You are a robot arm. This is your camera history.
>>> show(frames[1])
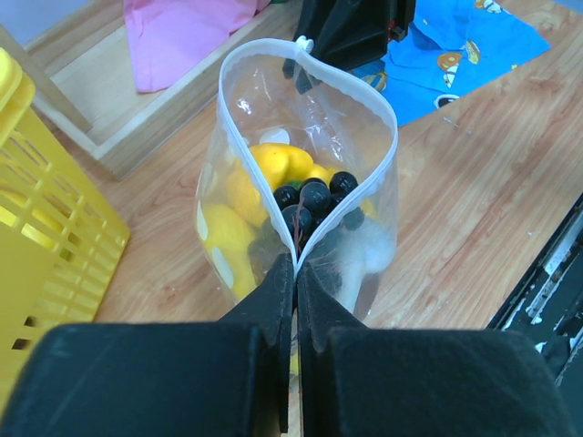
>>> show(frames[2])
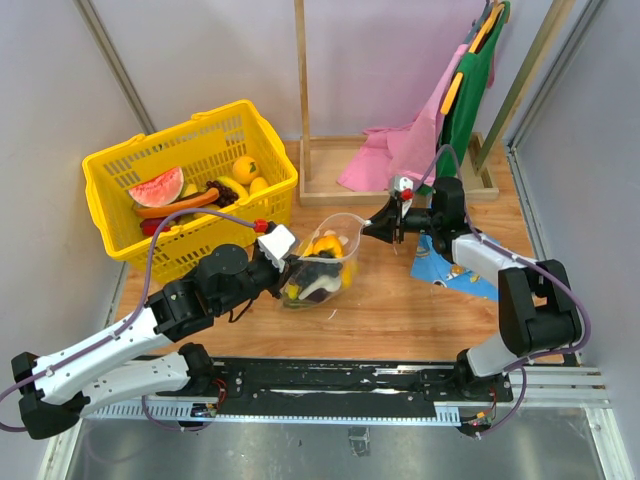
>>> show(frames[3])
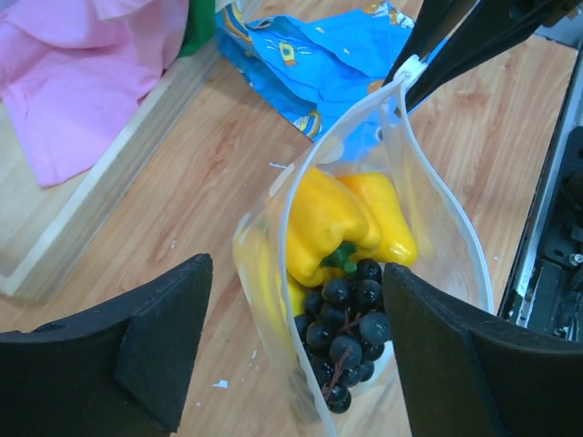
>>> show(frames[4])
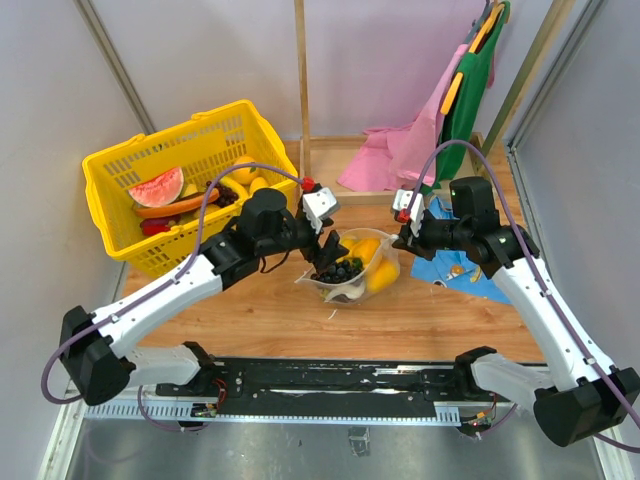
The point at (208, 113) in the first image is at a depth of forty-nine centimetres.
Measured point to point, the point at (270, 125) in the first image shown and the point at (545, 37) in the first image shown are forty-nine centimetres apart.
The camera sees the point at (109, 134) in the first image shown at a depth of forty-eight centimetres.
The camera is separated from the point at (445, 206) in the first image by forty-two centimetres.
